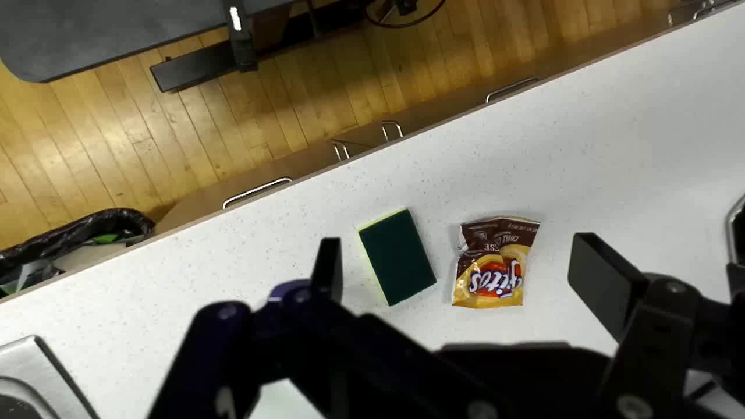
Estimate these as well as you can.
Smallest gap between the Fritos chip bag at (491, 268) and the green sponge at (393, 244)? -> approx. 0.026 m
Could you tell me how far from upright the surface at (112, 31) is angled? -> approx. 85°
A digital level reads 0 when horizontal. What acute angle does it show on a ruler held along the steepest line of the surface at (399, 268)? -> approx. 0°
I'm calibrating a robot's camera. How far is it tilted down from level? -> approx. 71°
